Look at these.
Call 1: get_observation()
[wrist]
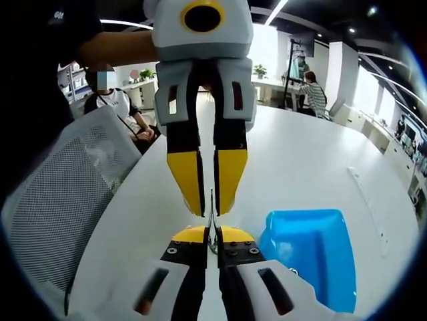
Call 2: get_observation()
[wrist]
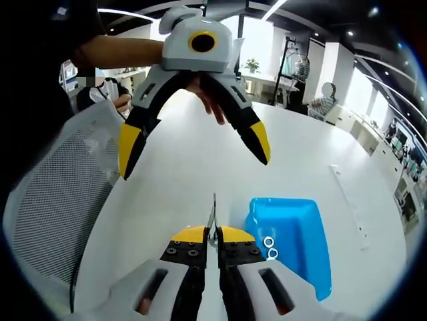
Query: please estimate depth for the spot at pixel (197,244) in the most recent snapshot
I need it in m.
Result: 0.078
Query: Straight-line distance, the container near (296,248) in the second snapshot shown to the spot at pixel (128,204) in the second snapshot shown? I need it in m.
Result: 0.303
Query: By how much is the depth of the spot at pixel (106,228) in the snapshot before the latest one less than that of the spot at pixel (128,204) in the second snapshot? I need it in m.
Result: 0.052
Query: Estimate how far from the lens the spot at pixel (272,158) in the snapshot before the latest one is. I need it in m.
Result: 0.309
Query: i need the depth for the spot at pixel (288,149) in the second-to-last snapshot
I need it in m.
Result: 0.338
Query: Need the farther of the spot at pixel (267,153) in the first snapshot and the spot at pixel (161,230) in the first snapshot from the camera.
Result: spot at pixel (267,153) in the first snapshot
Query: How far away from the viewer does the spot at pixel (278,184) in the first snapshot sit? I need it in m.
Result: 0.247
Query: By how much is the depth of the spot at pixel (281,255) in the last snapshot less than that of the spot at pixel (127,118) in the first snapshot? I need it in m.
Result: 0.623
